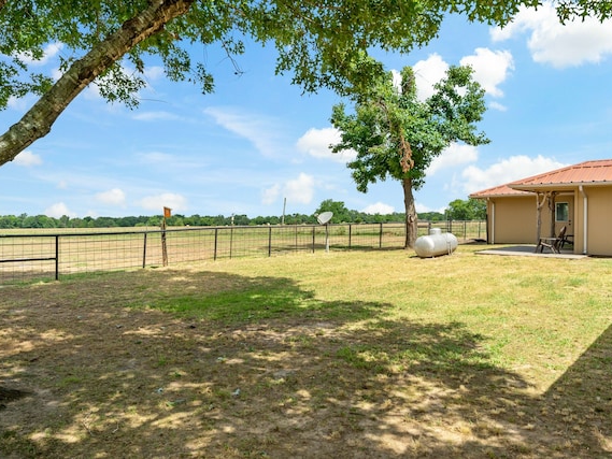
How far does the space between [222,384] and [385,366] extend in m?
1.72

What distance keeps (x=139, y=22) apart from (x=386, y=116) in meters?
15.0

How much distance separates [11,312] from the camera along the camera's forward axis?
724cm

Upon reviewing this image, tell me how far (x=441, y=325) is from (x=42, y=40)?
963 centimetres

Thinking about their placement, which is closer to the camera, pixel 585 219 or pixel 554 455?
pixel 554 455

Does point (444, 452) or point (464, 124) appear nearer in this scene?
point (444, 452)

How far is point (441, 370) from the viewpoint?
427 centimetres

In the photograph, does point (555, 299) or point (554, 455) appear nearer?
point (554, 455)

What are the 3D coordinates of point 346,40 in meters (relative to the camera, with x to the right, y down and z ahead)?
(0.71, -3.29, 7.10)

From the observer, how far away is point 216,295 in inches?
340

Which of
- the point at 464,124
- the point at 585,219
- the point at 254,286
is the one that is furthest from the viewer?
the point at 464,124

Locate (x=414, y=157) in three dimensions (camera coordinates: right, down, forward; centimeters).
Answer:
(497, -329, 1862)

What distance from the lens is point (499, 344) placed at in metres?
5.08

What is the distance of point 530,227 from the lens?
21807 mm

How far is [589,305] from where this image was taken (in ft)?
23.2

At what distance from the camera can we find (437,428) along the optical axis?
3070 millimetres

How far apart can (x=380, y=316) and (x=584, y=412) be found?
3.44 m

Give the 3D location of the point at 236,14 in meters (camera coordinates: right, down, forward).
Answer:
(-1.32, -4.08, 7.80)

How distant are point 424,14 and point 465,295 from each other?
211 inches

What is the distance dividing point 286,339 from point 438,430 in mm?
2702

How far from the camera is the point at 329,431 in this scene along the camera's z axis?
3.02 meters

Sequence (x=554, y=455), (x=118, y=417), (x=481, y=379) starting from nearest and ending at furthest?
1. (x=554, y=455)
2. (x=118, y=417)
3. (x=481, y=379)

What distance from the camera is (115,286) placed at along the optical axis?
9749mm
